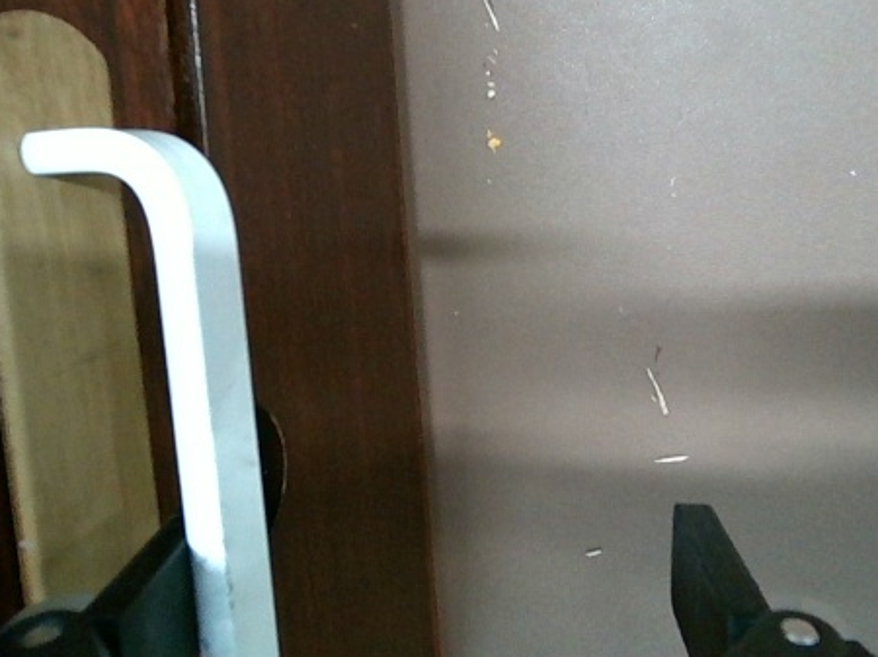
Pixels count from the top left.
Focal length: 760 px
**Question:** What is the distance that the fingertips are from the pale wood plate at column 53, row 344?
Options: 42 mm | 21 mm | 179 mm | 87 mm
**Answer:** 87 mm

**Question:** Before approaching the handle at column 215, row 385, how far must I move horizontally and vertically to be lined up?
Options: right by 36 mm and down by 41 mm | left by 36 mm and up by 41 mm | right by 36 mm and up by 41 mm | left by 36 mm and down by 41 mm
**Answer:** left by 36 mm and up by 41 mm

